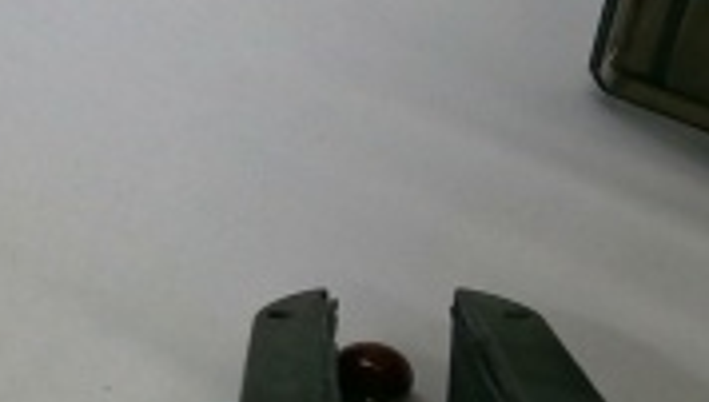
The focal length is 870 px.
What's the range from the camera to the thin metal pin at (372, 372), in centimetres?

9.5 centimetres.

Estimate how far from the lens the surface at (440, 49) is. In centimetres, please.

15.2 centimetres.

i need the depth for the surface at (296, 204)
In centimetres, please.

13.4 centimetres.

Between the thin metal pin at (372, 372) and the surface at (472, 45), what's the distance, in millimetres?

75 millimetres.

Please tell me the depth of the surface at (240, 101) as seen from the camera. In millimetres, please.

148 millimetres.

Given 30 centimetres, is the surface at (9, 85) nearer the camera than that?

Yep.

